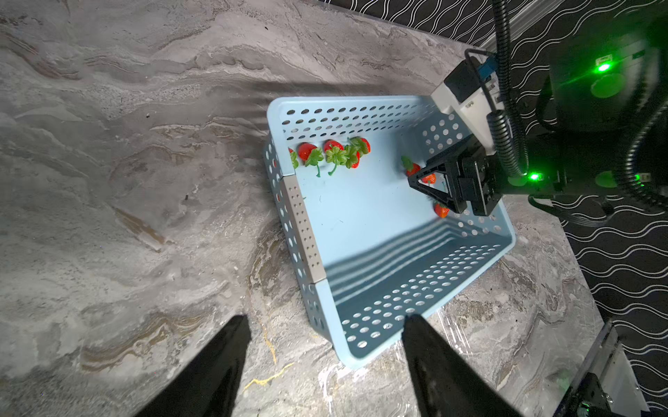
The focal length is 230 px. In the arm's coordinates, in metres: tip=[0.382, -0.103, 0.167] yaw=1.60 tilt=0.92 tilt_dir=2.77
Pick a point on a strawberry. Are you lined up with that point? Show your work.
Strawberry: at (309, 152)
Going straight down, the gripper lands at: (255, 307)
Gap right in the picture ≈ 0.044 m
Gap up in the picture ≈ 0.160 m
Picture right, in the arm's axes = (cos(yaw), sin(yaw)) = (cos(1.60), sin(1.60)) = (-0.029, 1.000)
Picture up, in the arm's axes = (-sin(yaw), cos(yaw)) = (-1.000, -0.029)
Move = gap right × picture right + gap up × picture up = 0.044 × (-0.029, 1.000) + 0.160 × (-1.000, -0.029) = (-0.161, 0.039) m
Goal = tip + move = (0.382, -0.103) + (-0.161, 0.039) = (0.221, -0.064) m
Length of the move = √((-0.161)² + 0.039²) = 0.166 m
Lined up (within 0.02 m)? 0.166 ≥ 0.02, so no
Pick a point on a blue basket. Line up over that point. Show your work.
Blue basket: at (383, 259)
Going straight down, the gripper lands at: (255, 307)
Gap right in the picture ≈ 0.160 m
Gap up in the picture ≈ 0.049 m
Picture right, in the arm's axes = (cos(yaw), sin(yaw)) = (cos(1.60), sin(1.60)) = (-0.029, 1.000)
Picture up, in the arm's axes = (-sin(yaw), cos(yaw)) = (-1.000, -0.029)
Move = gap right × picture right + gap up × picture up = 0.160 × (-0.029, 1.000) + 0.049 × (-1.000, -0.029) = (-0.054, 0.159) m
Goal = tip + move = (0.382, -0.103) + (-0.054, 0.159) = (0.328, 0.056) m
Length of the move = √((-0.054)² + 0.159²) = 0.168 m
Lined up to begin with (within 0.02 m)? 0.168 ≥ 0.02, so no
